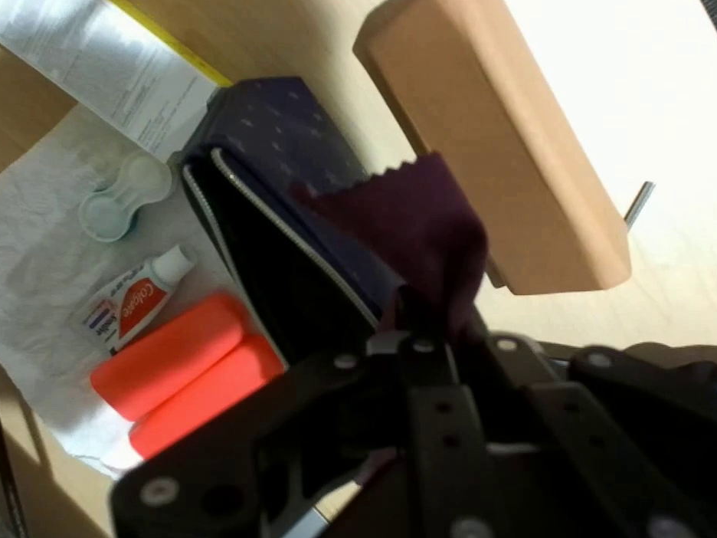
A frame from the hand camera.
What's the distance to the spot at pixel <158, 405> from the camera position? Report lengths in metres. 0.351 m.
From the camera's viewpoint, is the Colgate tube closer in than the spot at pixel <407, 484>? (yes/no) No.
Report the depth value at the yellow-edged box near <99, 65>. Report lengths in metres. 0.276 m.
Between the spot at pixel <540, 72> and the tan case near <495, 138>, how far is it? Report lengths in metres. 0.059 m.
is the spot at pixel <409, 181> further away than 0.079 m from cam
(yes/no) Yes.
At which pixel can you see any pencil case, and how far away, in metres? <271, 151>, 0.222 m
